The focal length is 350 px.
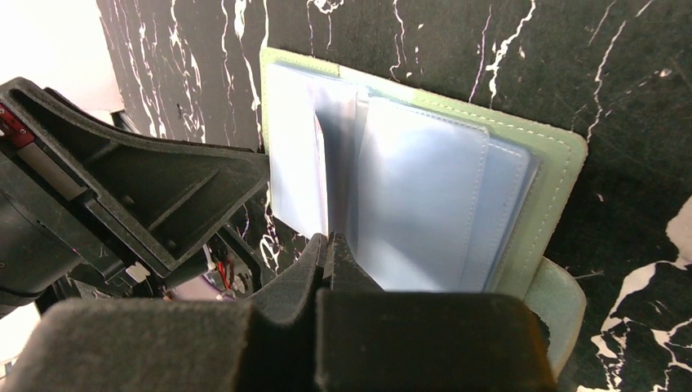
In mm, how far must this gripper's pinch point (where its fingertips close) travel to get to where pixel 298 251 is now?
104

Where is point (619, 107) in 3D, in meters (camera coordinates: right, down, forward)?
(0.069, -0.023, 0.089)

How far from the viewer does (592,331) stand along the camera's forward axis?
11.3 cm

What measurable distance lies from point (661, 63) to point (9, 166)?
215 millimetres

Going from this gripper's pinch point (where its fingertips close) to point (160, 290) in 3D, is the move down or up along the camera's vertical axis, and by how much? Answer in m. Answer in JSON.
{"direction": "down", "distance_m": 0.069}

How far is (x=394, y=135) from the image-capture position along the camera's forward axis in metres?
0.140

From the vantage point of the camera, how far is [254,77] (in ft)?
0.702

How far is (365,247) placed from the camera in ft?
0.569

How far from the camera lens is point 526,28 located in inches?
3.86

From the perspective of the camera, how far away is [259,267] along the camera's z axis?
317 millimetres

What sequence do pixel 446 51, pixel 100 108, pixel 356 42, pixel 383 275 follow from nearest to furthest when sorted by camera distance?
pixel 446 51, pixel 356 42, pixel 383 275, pixel 100 108

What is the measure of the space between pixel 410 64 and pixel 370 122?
2.9 centimetres

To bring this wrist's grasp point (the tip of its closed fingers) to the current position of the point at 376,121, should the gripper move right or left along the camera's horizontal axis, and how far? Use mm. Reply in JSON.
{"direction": "right", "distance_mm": 20}

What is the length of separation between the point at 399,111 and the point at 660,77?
0.248 feet

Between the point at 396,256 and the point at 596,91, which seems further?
the point at 396,256

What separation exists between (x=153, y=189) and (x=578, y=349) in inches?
7.61

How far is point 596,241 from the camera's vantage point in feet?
0.338

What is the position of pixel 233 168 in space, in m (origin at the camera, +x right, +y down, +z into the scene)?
(-0.064, -0.018, 0.201)

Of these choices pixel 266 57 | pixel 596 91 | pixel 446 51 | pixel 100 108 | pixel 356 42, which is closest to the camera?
pixel 596 91

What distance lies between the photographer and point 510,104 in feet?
0.356

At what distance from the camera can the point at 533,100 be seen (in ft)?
0.338

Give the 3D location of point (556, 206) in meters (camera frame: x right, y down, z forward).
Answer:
(0.063, 0.002, 0.105)

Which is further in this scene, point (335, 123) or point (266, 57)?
point (266, 57)

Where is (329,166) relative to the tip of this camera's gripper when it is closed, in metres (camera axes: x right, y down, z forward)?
(-0.001, -0.034, 0.025)

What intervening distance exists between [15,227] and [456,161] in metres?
0.183

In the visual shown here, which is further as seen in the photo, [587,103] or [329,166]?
[329,166]

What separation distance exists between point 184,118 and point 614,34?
1.081ft
